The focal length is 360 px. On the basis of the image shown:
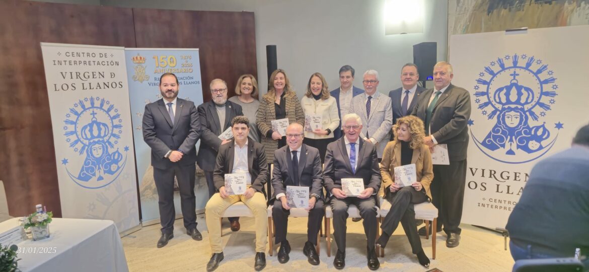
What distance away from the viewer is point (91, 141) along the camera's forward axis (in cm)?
350

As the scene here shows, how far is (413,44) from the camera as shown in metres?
4.77

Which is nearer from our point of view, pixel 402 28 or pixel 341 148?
pixel 341 148

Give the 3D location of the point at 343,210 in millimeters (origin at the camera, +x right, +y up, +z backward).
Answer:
(410, -631, -3061)

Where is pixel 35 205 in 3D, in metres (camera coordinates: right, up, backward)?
(-2.38, -0.64, -3.34)

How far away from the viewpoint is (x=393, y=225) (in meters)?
3.10

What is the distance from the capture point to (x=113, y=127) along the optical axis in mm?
3664

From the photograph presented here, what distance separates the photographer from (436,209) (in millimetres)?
3078

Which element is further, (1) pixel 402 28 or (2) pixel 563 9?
(1) pixel 402 28

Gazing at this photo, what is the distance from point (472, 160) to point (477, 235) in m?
0.76

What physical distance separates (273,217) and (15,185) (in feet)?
7.50

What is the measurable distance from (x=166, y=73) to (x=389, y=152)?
2295 millimetres

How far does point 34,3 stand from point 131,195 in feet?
6.66

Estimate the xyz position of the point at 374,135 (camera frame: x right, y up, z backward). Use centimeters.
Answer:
(84, 0, -381)

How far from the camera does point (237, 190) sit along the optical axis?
3.17 metres

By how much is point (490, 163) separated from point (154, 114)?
10.8 feet

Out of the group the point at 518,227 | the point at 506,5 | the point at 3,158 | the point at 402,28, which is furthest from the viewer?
the point at 402,28

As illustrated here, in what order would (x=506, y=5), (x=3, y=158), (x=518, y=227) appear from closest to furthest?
(x=518, y=227) < (x=3, y=158) < (x=506, y=5)

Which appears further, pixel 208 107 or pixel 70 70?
pixel 208 107

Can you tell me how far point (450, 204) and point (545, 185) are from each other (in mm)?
2502

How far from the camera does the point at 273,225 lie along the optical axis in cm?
358

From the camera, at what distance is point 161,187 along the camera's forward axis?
12.0ft

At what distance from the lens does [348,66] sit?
4.04 m
